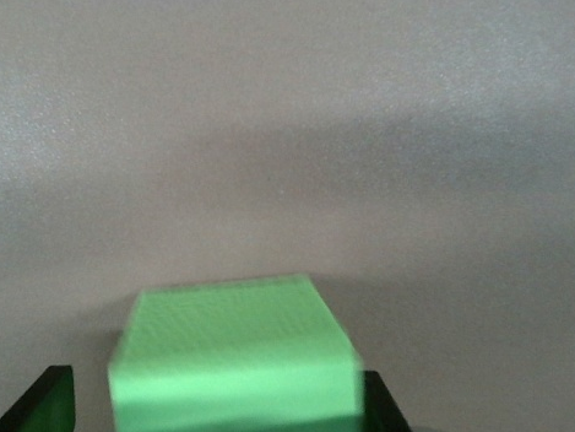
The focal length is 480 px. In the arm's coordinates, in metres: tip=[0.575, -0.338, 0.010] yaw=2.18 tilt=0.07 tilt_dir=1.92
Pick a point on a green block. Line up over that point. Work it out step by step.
Green block: at (236, 389)
Going straight down, the gripper lands at: (214, 393)
Error right in the picture ≈ 0.006 m
Error up in the picture ≈ 0.023 m
Picture right, in the arm's axes = (cos(yaw), sin(yaw)) = (cos(2.18), sin(2.18)) = (-0.572, 0.820)
Picture up, in the arm's axes = (-sin(yaw), cos(yaw)) = (-0.820, -0.572)
Move = error right × picture right + error up × picture up = 0.006 × (-0.572, 0.820) + 0.023 × (-0.820, -0.572) = (-0.022, -0.008) m
New position = tip + move = (0.575, -0.338) + (-0.022, -0.008) = (0.553, -0.346) m
Distance to move = √((-0.022)² + (-0.008)²) = 0.023 m
Lined up before moving (within 0.02 m)? 0.023 ≥ 0.02, so no
